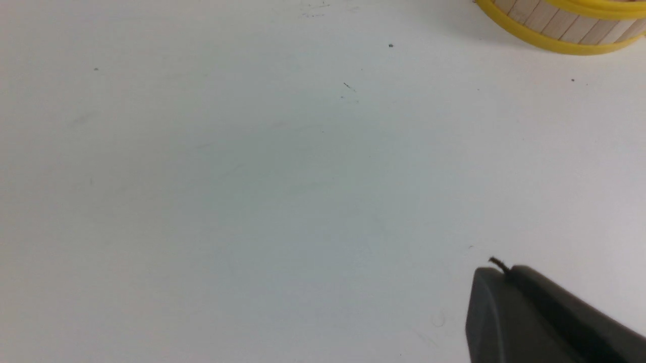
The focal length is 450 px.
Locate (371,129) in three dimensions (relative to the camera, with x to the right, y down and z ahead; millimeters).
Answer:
(40, -52, 408)

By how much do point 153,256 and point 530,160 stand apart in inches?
13.09

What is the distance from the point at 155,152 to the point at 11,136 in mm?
119

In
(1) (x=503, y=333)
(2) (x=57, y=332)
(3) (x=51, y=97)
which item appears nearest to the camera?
(1) (x=503, y=333)

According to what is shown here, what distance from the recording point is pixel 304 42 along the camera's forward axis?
0.43m

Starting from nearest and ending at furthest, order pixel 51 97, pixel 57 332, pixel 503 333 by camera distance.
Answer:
pixel 503 333 < pixel 57 332 < pixel 51 97

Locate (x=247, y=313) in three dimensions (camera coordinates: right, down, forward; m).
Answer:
(-0.060, 0.096, 0.345)

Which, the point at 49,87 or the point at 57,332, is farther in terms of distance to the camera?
the point at 49,87

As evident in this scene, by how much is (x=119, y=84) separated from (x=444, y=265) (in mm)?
321

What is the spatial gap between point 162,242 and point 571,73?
1.342ft

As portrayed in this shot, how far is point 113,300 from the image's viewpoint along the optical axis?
34.3 centimetres

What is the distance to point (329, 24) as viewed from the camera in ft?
1.45

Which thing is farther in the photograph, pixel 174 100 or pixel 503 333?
pixel 174 100

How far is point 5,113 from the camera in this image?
38.9cm

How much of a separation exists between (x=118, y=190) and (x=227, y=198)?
8.8 cm

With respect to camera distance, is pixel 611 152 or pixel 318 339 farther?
pixel 611 152

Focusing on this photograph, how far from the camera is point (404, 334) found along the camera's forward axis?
0.35 meters

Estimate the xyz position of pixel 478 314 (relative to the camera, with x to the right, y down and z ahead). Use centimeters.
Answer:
(3.7, 3.1, 11.0)

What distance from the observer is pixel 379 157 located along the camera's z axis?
0.40m

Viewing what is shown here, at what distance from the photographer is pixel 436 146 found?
40.7 cm

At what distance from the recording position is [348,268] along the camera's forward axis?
362 mm

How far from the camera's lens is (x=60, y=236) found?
356 millimetres

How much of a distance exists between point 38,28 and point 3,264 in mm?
218
